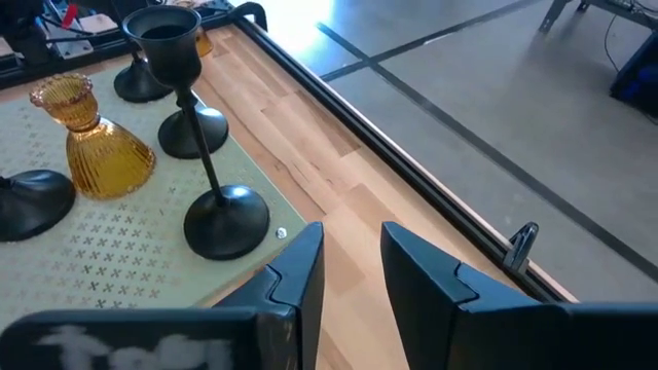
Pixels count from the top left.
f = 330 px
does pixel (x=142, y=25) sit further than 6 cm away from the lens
yes

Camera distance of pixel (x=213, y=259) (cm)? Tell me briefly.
The range from the camera to pixel (x=213, y=259) is 26 cm.

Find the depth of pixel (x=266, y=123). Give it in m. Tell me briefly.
The depth of pixel (x=266, y=123) is 0.55 m.

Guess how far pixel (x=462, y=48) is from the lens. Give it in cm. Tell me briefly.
The z-distance from the camera to pixel (x=462, y=48) is 231 cm.

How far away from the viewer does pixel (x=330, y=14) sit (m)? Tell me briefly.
From where the picture was taken, pixel (x=330, y=14) is about 2.53 m away.

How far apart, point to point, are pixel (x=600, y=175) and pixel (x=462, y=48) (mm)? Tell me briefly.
The distance separating pixel (x=600, y=175) and pixel (x=462, y=48) is roughly 1191 mm.

